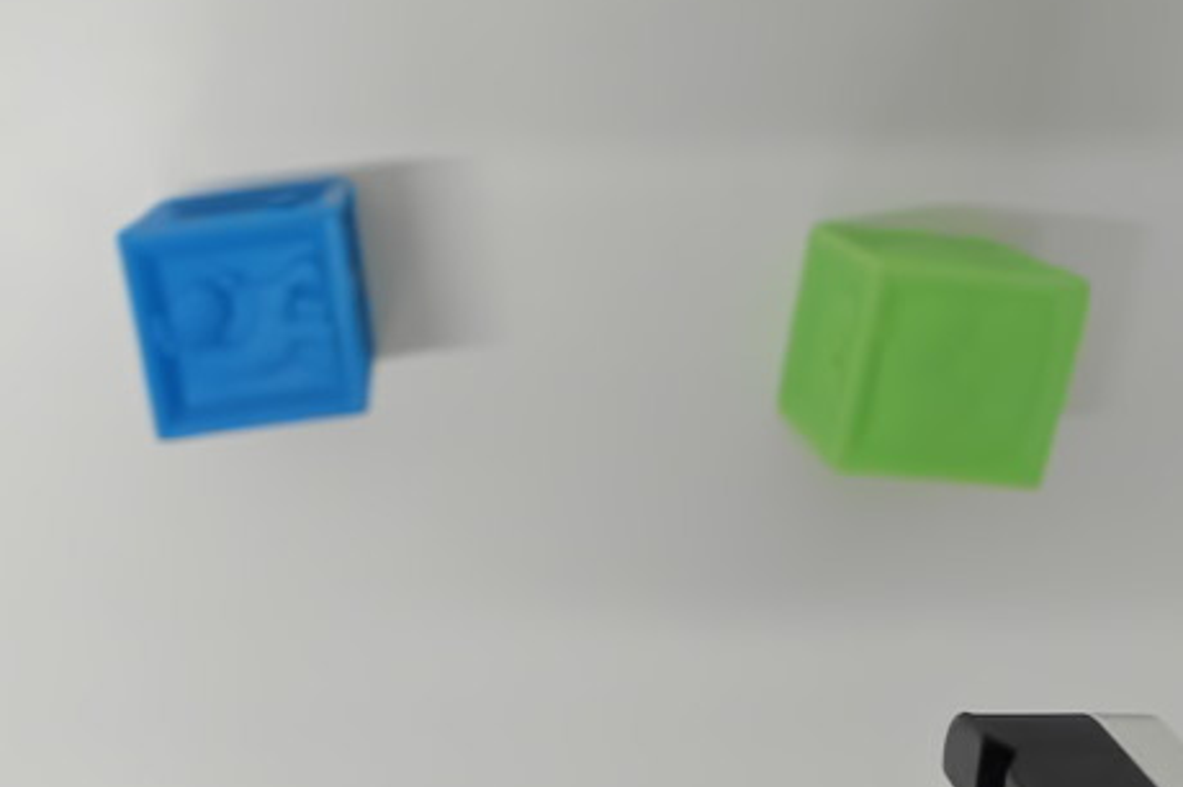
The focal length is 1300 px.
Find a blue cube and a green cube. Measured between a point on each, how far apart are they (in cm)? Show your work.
Blue cube: at (248, 304), depth ≈ 32.3 cm
Green cube: at (927, 351), depth ≈ 32.3 cm
Gap across the image ≈ 16.8 cm
Depth gap = 32.3 − 32.3 = 0.0 cm
Total distance = √(gap across the image² + depth gap²) = √(16.8² + 0.0²) = 16.8 cm
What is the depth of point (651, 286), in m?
0.372
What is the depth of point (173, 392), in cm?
32.6
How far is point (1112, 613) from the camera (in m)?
0.402
